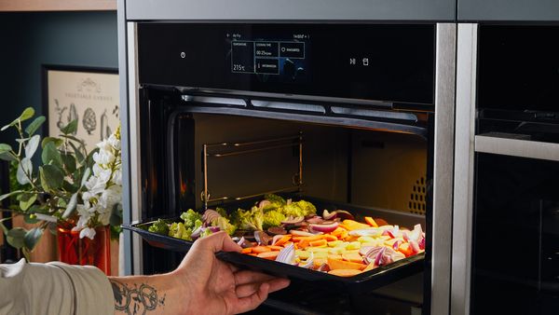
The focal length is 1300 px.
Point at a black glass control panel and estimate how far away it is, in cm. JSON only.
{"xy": [292, 59], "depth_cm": 212.7}
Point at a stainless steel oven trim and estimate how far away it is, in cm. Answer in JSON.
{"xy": [134, 145], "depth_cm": 240.3}
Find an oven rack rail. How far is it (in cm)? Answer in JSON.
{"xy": [251, 149], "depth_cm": 249.1}
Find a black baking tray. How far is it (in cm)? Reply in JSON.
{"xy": [298, 272], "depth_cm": 205.3}
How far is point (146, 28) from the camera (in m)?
2.360
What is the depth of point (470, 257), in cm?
194.7
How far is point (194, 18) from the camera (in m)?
2.263
